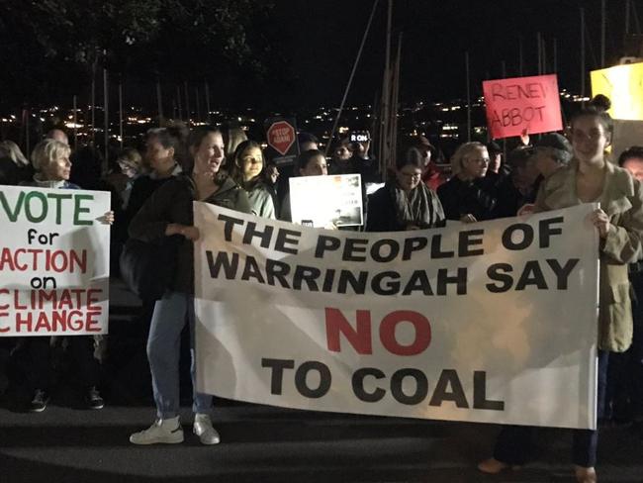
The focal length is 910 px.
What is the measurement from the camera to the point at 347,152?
35.7 feet

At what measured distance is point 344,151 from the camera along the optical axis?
10.8 meters

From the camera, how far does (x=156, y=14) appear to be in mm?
11781

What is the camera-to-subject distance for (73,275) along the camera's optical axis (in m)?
5.73

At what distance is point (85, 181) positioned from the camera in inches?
281

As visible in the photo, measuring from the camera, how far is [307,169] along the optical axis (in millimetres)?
7324

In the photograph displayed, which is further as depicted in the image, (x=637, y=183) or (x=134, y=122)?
(x=134, y=122)

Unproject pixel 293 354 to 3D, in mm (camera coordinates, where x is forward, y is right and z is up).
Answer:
(4703, -146, -586)

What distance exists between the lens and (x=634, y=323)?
18.2 feet

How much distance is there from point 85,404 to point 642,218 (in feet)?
12.4

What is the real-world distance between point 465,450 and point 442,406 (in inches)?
32.7

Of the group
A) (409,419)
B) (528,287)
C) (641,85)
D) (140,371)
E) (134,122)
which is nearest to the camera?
(528,287)

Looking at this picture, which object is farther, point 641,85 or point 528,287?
point 641,85

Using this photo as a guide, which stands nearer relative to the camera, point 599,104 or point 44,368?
point 44,368

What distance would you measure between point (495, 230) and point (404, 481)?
138cm

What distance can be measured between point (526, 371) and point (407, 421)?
5.04 ft

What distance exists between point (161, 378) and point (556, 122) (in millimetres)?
6953

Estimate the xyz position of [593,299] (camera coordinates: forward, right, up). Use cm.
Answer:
(420, 125, -27)

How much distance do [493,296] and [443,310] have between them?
0.84 feet

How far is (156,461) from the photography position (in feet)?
16.3

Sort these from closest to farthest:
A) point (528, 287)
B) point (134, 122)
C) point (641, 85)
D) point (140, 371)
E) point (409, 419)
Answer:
point (528, 287) → point (409, 419) → point (140, 371) → point (641, 85) → point (134, 122)

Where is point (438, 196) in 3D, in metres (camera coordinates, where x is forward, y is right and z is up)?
(6.69, 0.86, 0.33)

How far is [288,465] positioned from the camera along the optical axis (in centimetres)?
493
